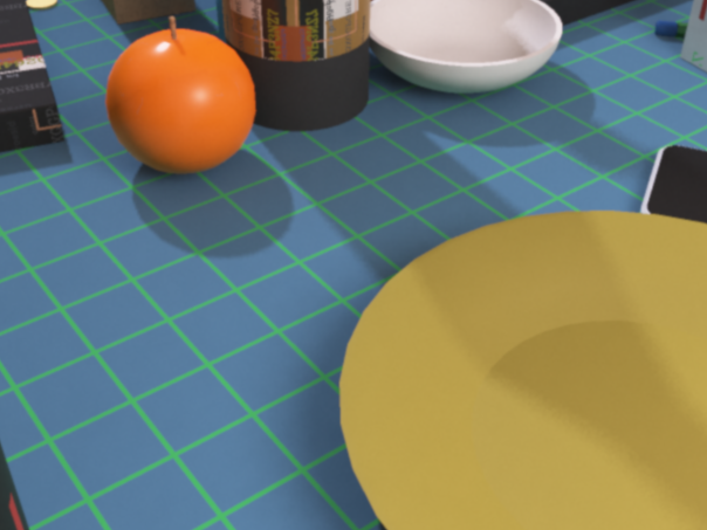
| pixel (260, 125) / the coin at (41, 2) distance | 0.215 m |
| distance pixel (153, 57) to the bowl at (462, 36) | 0.220 m |
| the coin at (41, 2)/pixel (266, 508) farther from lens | The coin at (41, 2) |
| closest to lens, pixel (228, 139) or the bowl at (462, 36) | Pixel (228, 139) |
